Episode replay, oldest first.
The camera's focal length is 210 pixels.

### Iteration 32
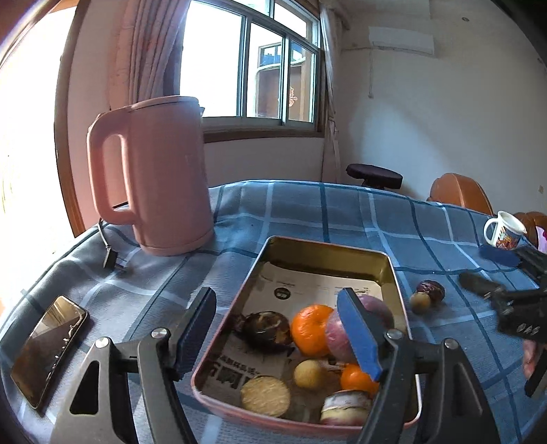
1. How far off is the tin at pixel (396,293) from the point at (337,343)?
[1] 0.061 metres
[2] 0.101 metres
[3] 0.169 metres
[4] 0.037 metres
[2] 0.101 metres
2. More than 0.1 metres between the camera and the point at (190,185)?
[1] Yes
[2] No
[1] Yes
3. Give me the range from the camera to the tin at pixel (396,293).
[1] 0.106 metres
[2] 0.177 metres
[2] 0.177 metres
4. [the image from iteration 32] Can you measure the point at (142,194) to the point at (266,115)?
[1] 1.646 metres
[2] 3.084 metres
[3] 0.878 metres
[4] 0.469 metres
[1] 1.646 metres

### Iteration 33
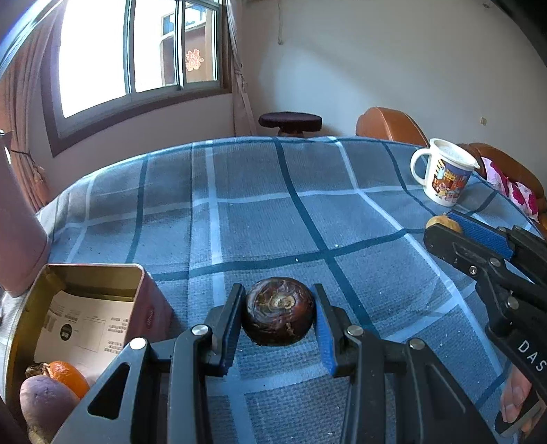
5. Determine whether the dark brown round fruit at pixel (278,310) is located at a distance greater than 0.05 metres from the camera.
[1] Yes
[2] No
[1] Yes
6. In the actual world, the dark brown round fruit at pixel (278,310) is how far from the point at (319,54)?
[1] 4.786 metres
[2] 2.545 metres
[2] 2.545 metres

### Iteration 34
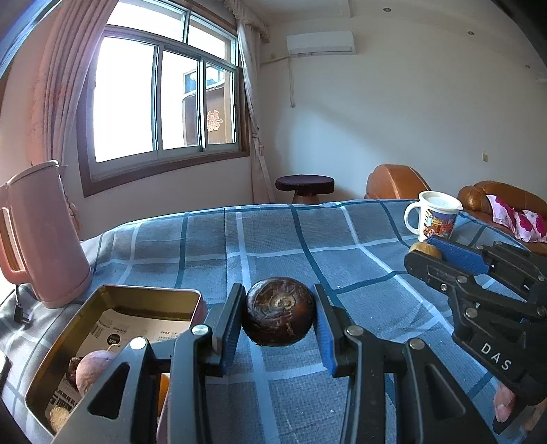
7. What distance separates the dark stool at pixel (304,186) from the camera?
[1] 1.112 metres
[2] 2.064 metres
[2] 2.064 metres

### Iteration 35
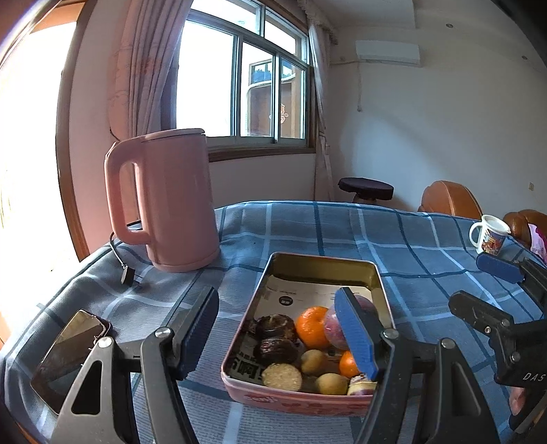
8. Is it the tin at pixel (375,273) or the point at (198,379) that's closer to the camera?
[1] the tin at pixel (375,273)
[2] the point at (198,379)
[2] the point at (198,379)
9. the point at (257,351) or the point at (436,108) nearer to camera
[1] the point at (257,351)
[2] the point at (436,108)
[1] the point at (257,351)
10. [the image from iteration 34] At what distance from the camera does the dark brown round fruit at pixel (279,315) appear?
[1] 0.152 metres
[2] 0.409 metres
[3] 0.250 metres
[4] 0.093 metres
[4] 0.093 metres
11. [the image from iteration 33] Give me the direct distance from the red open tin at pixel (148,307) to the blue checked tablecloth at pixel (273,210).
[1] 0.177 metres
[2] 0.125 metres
[1] 0.177 metres
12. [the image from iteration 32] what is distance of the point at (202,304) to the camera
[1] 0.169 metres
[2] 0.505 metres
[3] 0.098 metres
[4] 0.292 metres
[3] 0.098 metres
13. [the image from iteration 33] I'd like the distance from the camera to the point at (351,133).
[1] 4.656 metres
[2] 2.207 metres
[2] 2.207 metres
